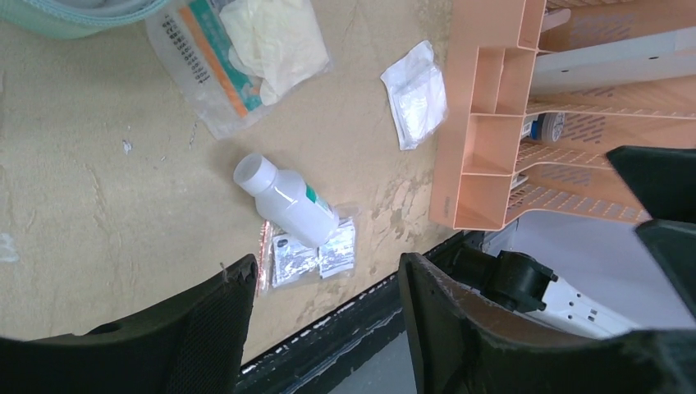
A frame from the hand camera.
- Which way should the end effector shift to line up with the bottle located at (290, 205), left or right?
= left
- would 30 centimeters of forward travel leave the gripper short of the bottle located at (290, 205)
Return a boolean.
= false
